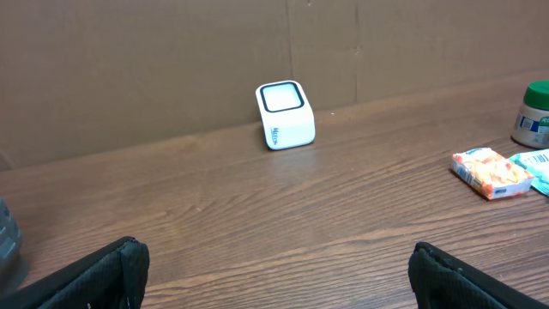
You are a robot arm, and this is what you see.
Q1. What is the remaining forward travel for the fingers to reach the packet located at column 496, row 177? Reply in plain English.
A1. About 21.5 centimetres along the axis.

Q2. Is the packet located at column 496, row 177 on the left or right of the gripper as seen in the photo? Reply in plain English.
A2. Confirmed: right.

